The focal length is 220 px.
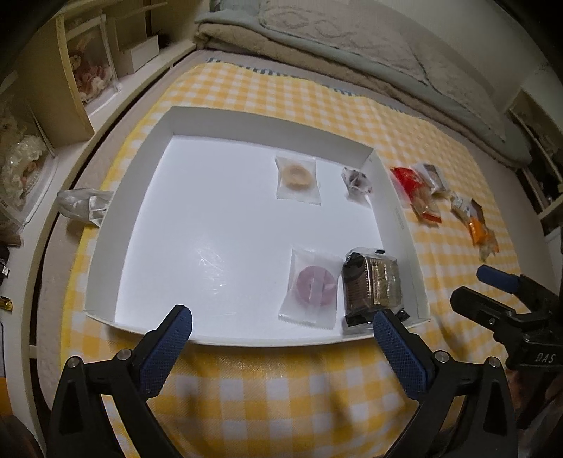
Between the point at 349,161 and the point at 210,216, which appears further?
the point at 349,161

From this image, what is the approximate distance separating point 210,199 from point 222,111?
0.395 ft

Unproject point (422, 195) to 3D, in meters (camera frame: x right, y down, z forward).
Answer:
(0.236, -0.084, 0.307)

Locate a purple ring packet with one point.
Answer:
[311,287]

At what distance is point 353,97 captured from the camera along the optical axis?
456 mm

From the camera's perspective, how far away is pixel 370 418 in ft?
0.53

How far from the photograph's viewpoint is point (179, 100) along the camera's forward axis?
28.7cm

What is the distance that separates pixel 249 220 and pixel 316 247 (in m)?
0.08

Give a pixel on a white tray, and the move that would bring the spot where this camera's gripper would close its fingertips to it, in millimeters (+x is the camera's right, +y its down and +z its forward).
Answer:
(140, 197), offset (-152, -86, 67)

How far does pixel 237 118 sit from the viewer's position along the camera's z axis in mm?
244

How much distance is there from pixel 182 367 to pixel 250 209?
172 millimetres

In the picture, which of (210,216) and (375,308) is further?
(210,216)

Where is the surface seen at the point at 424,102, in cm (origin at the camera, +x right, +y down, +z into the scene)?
(55.5, -55.1, 57.6)

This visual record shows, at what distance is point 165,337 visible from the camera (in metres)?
0.08

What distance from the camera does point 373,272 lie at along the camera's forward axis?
19.7cm

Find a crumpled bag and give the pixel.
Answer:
(82,206)

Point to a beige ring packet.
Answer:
(297, 178)

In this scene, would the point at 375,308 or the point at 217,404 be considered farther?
the point at 375,308

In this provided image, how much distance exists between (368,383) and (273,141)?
0.32 metres

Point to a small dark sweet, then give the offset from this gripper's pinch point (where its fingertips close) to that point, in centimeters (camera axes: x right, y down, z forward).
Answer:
(357, 179), offset (10.5, -12.5, 15.2)

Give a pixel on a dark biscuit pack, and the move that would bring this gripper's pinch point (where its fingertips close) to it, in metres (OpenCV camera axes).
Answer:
(373, 285), offset (0.087, 0.004, 0.062)

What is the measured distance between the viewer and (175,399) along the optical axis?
5.35 inches

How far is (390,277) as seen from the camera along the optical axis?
201mm
